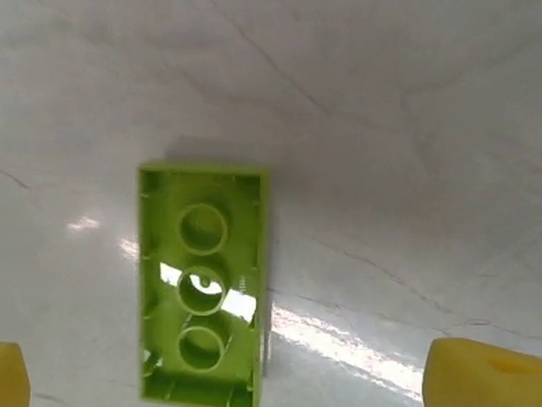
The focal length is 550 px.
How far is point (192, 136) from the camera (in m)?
0.144
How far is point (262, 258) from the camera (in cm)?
13.3
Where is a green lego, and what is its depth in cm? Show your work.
Position in the image: (203, 211)
Endpoints: (197, 406), (204, 165)
Span in the image = √((204 - 197)² + (406 - 165)²) = 241 px
Actual span ≈ 6.4 cm
Distance from the camera = focal length · actual span / span in the image = 550 · 6.4 / 241 = 14.6 cm
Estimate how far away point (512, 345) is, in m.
0.135
